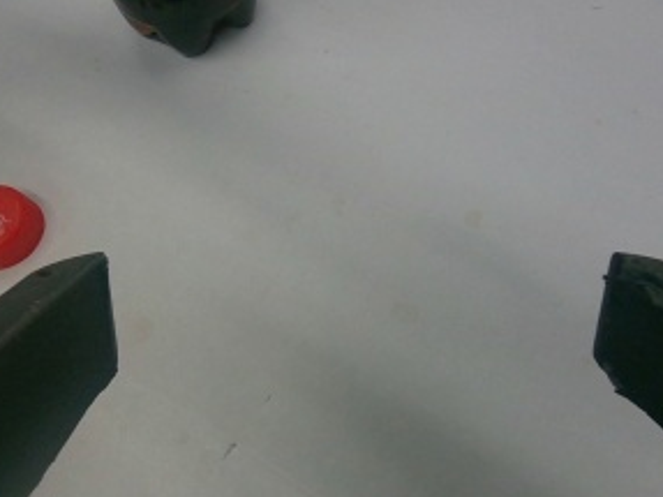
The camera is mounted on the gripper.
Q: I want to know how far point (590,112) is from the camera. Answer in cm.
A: 19.4cm
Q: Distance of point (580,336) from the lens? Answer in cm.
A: 15.9cm
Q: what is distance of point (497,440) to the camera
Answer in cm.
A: 14.7cm
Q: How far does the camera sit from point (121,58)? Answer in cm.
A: 21.8cm
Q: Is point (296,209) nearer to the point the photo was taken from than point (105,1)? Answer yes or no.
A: yes
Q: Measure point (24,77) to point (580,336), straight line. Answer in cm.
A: 24.7cm
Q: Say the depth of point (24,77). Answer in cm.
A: 21.8cm
